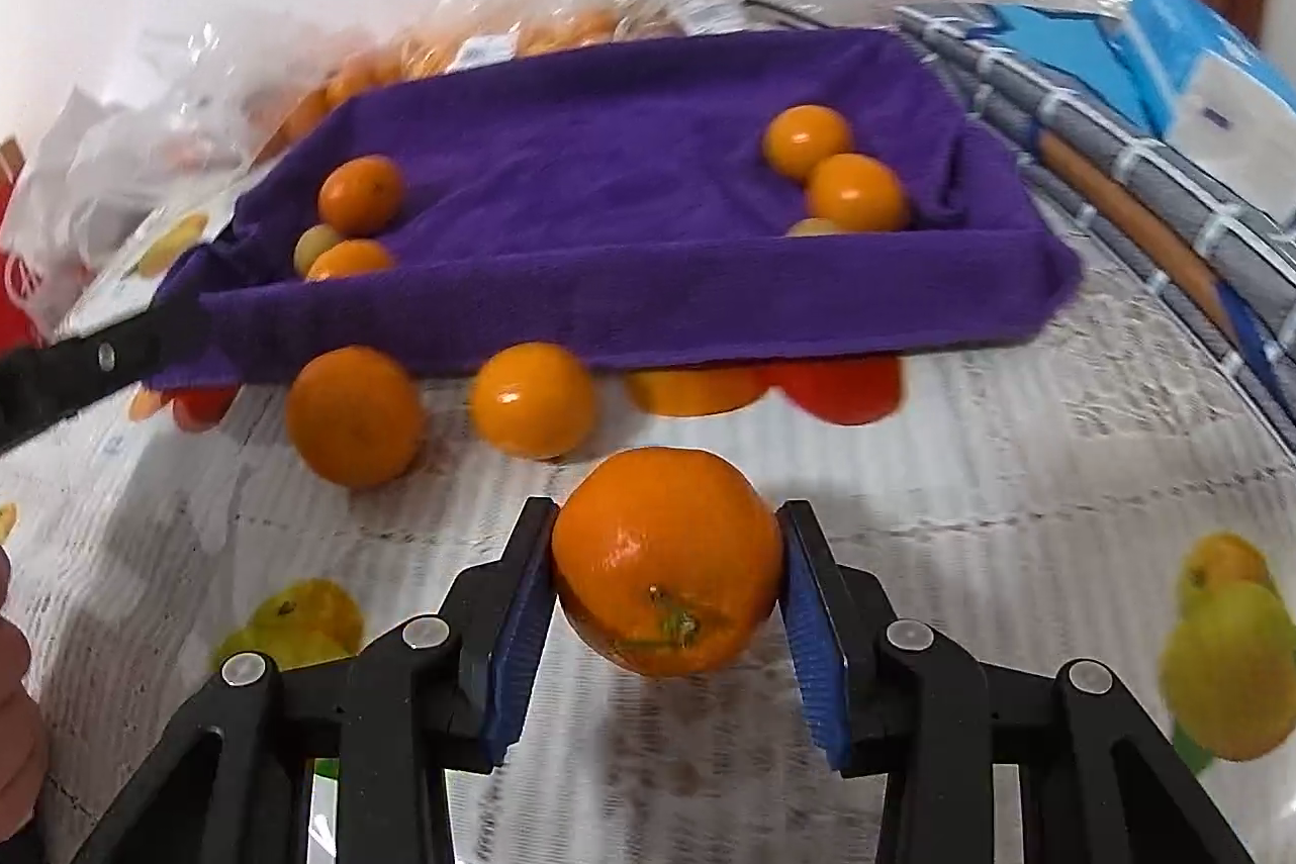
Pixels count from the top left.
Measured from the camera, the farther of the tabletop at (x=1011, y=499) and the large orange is the tabletop.
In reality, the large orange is 1.5 inches wide.
